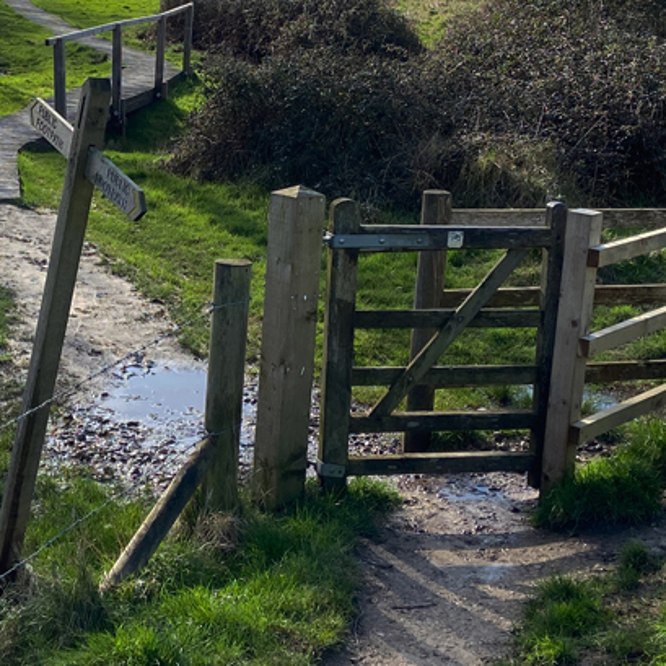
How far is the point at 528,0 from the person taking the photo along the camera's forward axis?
20444 mm

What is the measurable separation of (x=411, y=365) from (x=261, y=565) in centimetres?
174

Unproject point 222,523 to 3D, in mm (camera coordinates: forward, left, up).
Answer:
(5917, 588, -988)

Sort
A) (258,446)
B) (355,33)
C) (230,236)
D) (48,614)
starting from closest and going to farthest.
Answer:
(48,614) → (258,446) → (230,236) → (355,33)

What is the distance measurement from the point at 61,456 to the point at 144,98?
564 inches

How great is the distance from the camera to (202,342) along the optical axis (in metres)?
10.3

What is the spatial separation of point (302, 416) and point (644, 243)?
237 centimetres

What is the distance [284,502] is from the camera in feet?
20.8

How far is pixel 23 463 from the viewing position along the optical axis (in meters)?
5.39

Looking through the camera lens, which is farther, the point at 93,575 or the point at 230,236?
the point at 230,236

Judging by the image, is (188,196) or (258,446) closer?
(258,446)

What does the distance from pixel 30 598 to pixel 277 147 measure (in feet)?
34.8

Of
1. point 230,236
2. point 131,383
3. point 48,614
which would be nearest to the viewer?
point 48,614

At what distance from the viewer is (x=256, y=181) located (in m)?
15.0

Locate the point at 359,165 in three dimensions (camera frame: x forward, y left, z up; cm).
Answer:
(1457, -34, 225)

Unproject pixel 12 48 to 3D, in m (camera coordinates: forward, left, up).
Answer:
(28.29, 8.50, 7.55)

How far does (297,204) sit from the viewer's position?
227 inches

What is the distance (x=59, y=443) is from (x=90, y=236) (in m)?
5.46

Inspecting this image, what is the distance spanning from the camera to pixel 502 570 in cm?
612

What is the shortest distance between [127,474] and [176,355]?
2.65 meters

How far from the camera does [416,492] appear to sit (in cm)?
731

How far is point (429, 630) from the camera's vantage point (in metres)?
5.47

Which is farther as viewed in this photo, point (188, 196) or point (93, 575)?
point (188, 196)
